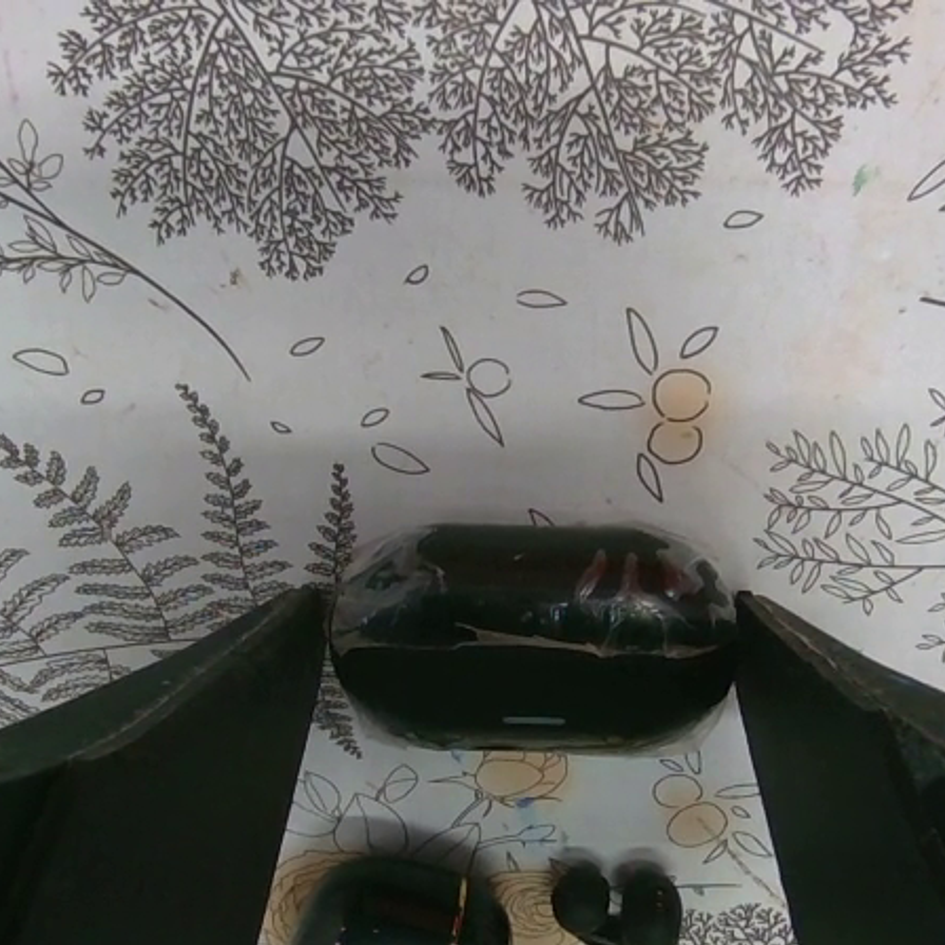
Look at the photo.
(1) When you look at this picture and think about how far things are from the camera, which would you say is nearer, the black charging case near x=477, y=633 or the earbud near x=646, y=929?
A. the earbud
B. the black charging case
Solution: B.
